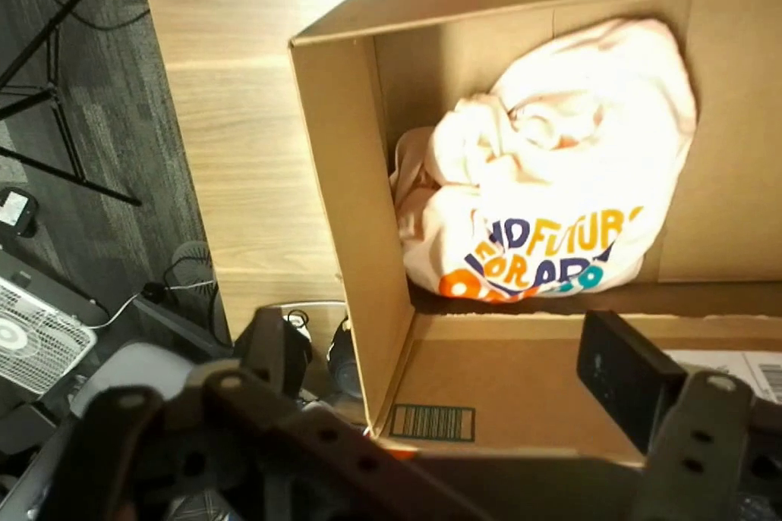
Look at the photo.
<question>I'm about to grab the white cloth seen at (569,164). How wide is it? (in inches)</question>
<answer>9.4</answer>
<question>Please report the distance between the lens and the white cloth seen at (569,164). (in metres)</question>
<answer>0.524</answer>
